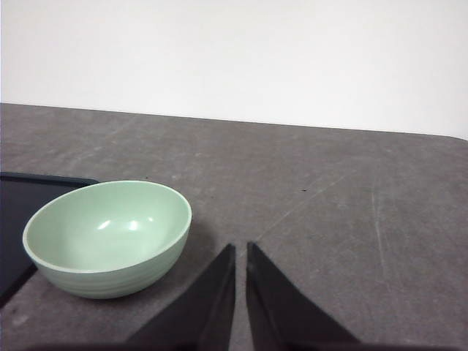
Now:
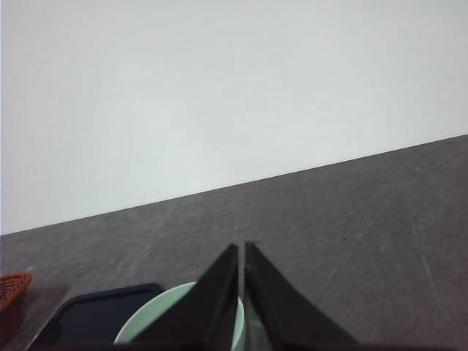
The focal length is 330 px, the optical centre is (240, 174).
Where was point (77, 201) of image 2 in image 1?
[27, 84]
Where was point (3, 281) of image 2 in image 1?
out of view
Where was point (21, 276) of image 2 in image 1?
out of view
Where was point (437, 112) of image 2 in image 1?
[422, 105]
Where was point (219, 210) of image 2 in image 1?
[182, 136]
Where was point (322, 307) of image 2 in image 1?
[268, 241]
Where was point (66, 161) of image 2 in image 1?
[26, 35]
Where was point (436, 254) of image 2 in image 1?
[389, 223]
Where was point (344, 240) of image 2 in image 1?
[304, 191]
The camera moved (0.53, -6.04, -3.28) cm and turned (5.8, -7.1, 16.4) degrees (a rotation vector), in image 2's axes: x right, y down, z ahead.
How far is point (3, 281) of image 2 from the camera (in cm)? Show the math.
In image 1: out of view, so can't triangulate
Depth by eye ≈ 49.6 cm
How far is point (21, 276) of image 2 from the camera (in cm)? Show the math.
In image 1: out of view, so can't triangulate
Depth by eye ≈ 49.3 cm
